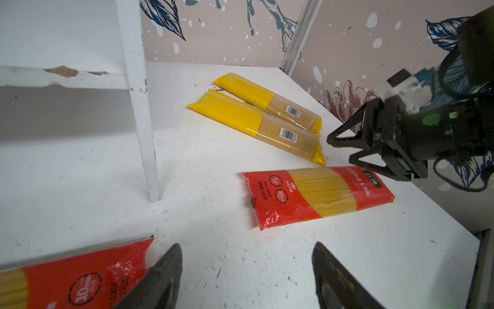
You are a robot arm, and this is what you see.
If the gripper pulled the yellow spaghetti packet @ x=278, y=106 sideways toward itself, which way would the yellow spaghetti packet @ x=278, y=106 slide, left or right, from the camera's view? left
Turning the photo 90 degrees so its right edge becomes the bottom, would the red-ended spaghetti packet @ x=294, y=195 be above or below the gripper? below
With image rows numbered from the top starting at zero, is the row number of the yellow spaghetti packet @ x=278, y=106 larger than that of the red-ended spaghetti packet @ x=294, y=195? no
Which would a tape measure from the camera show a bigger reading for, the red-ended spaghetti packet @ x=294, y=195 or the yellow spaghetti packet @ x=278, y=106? the yellow spaghetti packet
